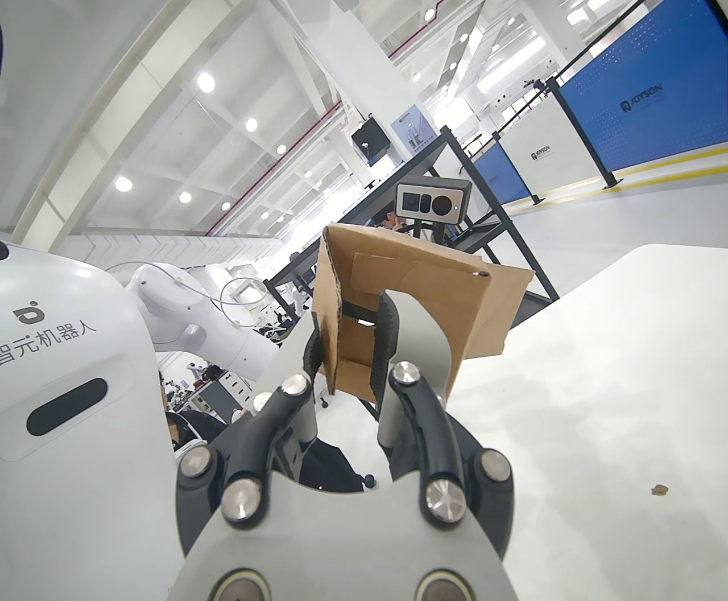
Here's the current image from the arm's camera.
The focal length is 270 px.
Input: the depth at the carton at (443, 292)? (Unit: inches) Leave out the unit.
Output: 5.4
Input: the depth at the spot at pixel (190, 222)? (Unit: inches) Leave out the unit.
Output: 192.0
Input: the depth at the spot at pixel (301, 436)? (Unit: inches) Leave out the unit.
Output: 3.4
